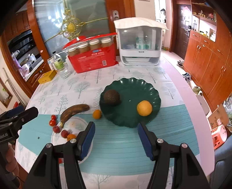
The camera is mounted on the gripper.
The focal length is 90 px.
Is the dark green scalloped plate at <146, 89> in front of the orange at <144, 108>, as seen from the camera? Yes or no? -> No.
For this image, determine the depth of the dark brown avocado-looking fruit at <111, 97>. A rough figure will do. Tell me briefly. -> That's 31 centimeters.
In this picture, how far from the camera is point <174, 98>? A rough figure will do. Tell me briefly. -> It's roughly 34 centimeters from the lens.
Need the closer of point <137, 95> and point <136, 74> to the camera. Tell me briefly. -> The closer one is point <137, 95>.
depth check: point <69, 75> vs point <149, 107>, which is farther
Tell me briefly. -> It's point <69, 75>.
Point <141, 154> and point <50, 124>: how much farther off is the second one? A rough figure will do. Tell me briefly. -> Around 7 centimeters deeper.
